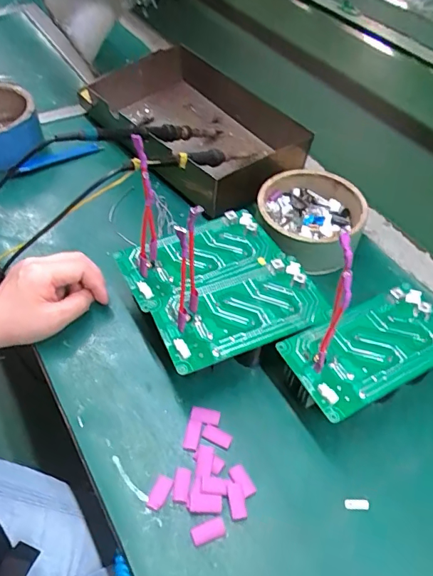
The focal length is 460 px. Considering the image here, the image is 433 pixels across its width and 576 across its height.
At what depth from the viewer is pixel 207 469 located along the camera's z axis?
37.1cm

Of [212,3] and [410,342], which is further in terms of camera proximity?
[212,3]

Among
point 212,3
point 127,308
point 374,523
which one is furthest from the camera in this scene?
point 212,3

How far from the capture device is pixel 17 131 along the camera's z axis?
0.60m

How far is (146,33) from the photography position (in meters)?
0.89

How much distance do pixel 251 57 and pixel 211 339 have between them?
0.79 meters

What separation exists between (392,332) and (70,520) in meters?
0.41

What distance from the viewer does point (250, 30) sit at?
911 mm

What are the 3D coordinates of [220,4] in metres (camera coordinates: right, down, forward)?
(0.008, -0.584, 0.937)

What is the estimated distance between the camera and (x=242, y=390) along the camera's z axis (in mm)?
420

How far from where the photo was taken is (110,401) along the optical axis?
0.41m

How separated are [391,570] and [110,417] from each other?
0.817 ft

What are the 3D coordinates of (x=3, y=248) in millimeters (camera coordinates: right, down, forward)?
(-241, -45, 515)

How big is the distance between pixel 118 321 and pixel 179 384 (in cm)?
9.5

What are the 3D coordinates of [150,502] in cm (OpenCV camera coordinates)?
(-5.1, 16.7, 35.3)

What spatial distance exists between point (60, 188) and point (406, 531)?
532 mm

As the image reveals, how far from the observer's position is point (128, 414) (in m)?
0.40

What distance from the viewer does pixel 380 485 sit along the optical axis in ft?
1.22

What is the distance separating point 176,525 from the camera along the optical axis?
1.128 ft

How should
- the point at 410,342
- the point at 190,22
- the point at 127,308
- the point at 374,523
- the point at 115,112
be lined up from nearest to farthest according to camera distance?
the point at 374,523 < the point at 410,342 < the point at 127,308 < the point at 115,112 < the point at 190,22

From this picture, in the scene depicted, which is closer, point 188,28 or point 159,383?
point 159,383

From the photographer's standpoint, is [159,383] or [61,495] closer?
[159,383]

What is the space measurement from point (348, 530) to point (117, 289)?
0.31 metres
